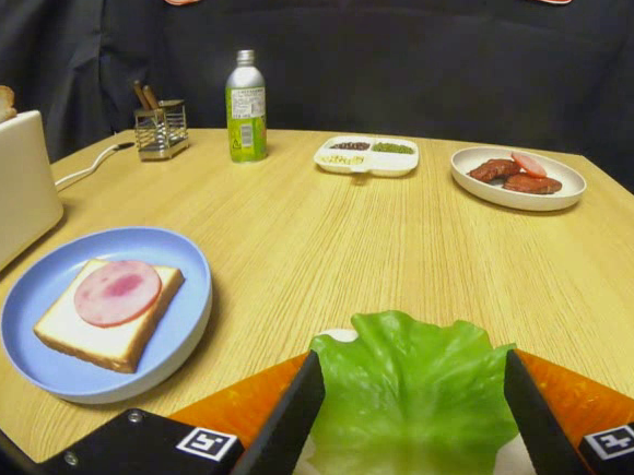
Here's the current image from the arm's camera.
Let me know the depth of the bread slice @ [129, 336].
21.7 centimeters
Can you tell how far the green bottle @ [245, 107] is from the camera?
53.4 centimeters
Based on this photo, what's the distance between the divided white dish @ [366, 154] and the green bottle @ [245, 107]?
21.9 centimeters
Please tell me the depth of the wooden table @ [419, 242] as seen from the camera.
34.6 centimeters
